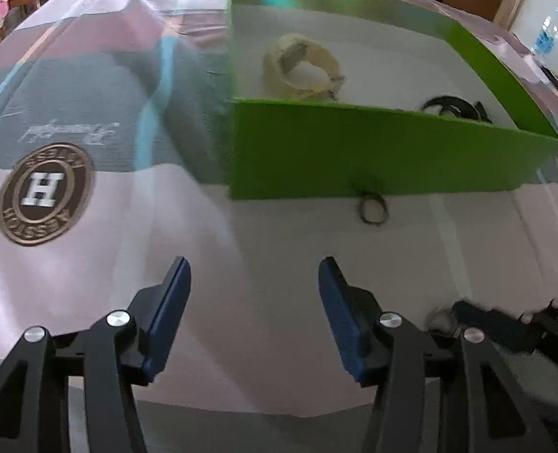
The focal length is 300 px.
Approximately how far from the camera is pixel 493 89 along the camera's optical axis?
229 millimetres

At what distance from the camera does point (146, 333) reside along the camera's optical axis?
0.246ft

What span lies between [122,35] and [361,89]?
26.2 centimetres

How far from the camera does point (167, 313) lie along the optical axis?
8.8 centimetres

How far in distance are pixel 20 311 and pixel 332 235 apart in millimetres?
187

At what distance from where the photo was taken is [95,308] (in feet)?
0.417

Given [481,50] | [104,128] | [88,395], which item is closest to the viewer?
[88,395]

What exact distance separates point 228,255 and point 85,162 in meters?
0.117

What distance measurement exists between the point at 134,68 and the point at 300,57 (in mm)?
149

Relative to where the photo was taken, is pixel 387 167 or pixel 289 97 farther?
pixel 289 97

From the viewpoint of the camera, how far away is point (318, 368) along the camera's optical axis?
0.135 m

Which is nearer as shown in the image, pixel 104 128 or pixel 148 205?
pixel 148 205

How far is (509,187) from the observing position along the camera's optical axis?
0.214 m

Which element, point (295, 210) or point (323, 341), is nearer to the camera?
point (323, 341)

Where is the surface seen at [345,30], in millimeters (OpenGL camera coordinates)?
(77, 206, -262)

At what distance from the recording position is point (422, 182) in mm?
180

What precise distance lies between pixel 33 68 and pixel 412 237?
39.0 cm

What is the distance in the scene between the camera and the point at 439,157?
155mm

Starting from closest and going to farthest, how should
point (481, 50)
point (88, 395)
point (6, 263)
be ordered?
point (88, 395), point (6, 263), point (481, 50)

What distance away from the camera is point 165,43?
227mm

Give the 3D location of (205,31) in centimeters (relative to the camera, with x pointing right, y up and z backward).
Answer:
(-7.6, 20.7, -26.0)

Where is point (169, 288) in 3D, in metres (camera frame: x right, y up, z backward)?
(-0.037, -0.022, -0.096)
